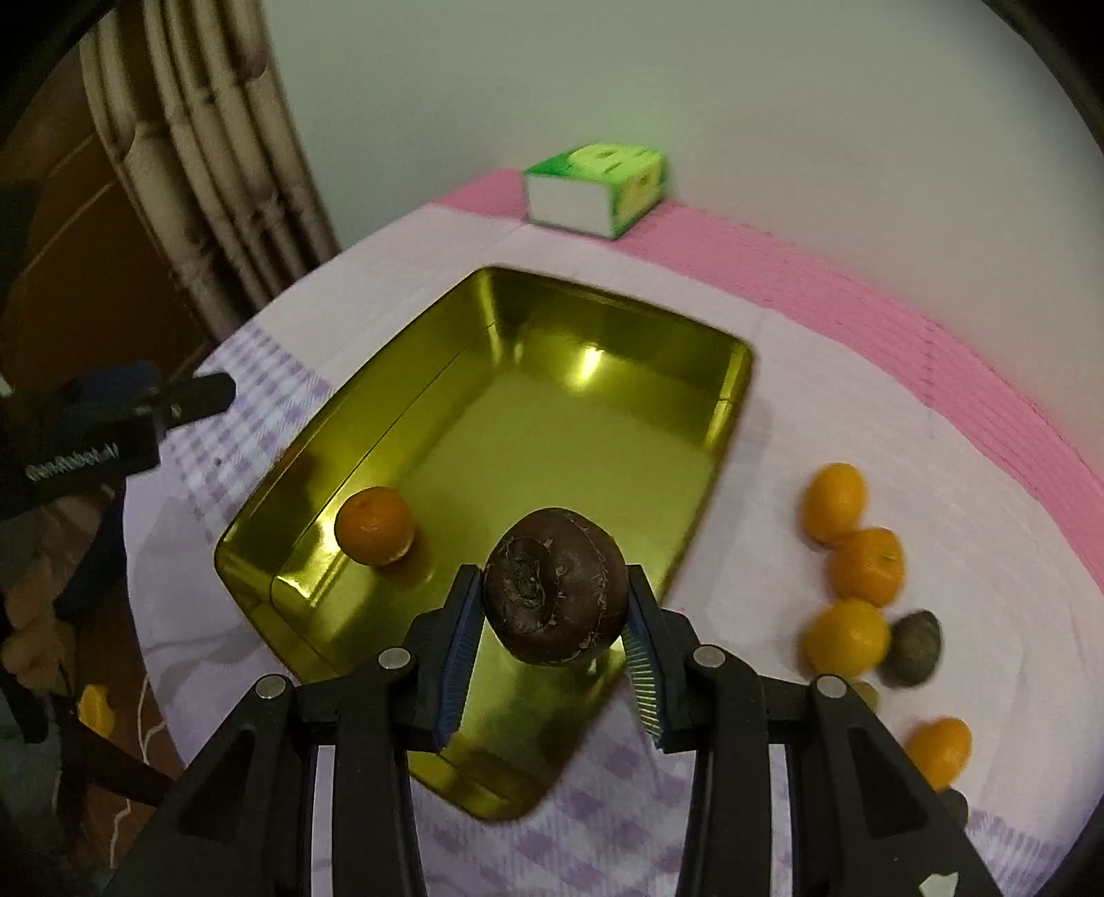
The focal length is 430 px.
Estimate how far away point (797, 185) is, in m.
0.279
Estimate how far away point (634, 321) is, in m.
0.219
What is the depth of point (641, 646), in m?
0.088
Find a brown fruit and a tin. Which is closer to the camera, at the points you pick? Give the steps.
Brown fruit: at (555, 587), depth: about 9.7 cm
Tin: at (387, 428), depth: about 22.8 cm
Compare the depths: 9.7 < 22.8
Answer: brown fruit
